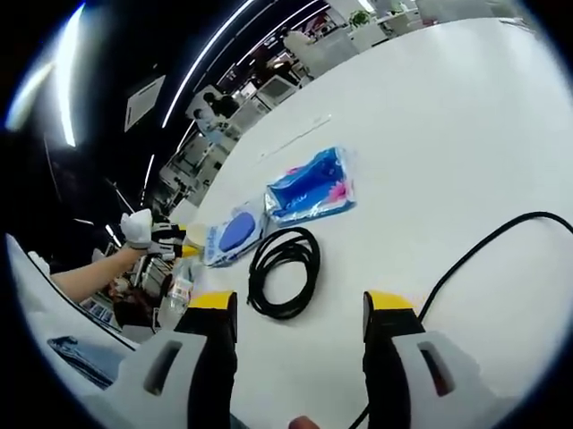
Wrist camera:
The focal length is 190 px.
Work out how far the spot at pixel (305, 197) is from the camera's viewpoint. 0.267 metres.
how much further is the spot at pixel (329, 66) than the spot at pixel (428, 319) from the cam 1.128 metres.
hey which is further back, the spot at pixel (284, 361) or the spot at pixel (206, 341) The spot at pixel (284, 361).
